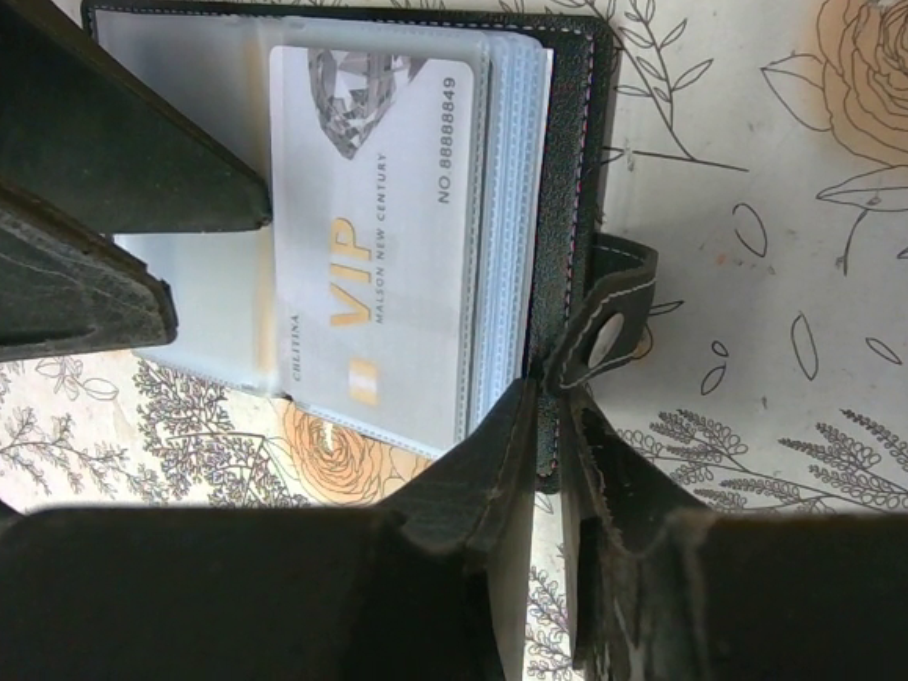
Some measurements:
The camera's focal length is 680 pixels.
the card holder at <584, 256> depth	13.9 centimeters
approx. length of the white credit card	8.8 centimeters
